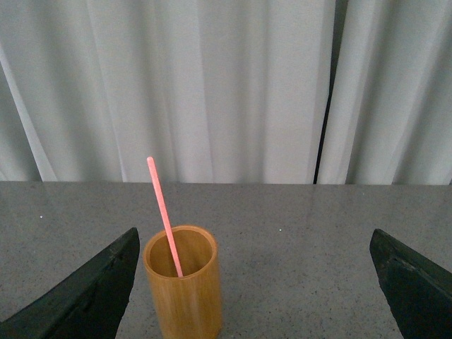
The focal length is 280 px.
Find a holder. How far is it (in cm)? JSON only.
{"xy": [182, 286], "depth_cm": 27.2}
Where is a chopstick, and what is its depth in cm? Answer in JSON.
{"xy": [163, 212], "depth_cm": 31.6}
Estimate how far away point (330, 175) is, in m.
0.63
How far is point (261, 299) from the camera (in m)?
0.39
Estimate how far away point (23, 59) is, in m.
0.53
